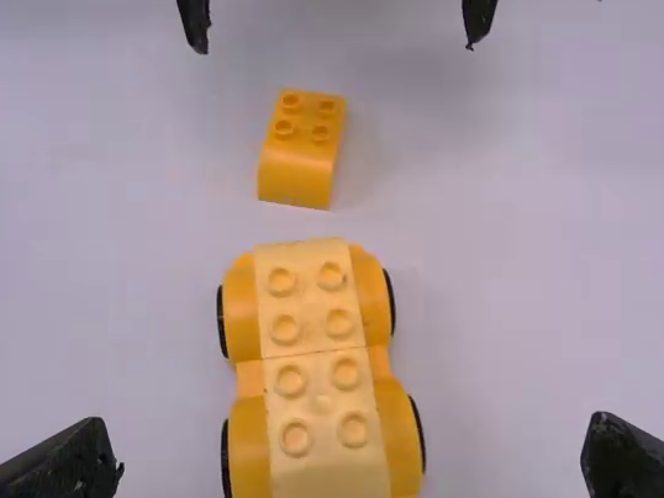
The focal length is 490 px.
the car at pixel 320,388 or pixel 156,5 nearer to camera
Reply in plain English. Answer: Comparing the car at pixel 320,388 with pixel 156,5, the nearer to the camera is the car at pixel 320,388.
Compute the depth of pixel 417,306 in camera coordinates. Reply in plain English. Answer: The range from the camera to pixel 417,306 is 19.8 cm.
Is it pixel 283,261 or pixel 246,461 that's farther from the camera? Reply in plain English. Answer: For pixel 283,261 versus pixel 246,461, the deeper object is pixel 283,261.
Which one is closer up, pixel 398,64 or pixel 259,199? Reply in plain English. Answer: Pixel 398,64 and pixel 259,199 differ in depth, and the closer of them is pixel 259,199.
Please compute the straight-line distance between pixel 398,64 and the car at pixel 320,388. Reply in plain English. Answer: The car at pixel 320,388 lies at a distance from pixel 398,64 of about 20.3 cm.
